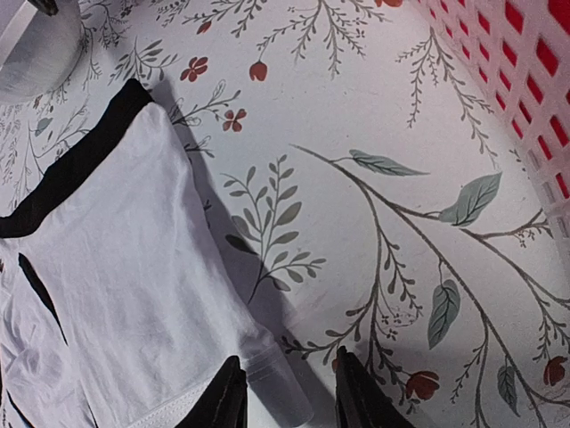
(1) To set a sponge in the same half of the image as the underwear near [117, 268], should the robot put it in the left or right half?
Solution: left
(2) Should a planner that only sees the left half of the picture be able to grasp the underwear near [117, 268]?
Solution: yes
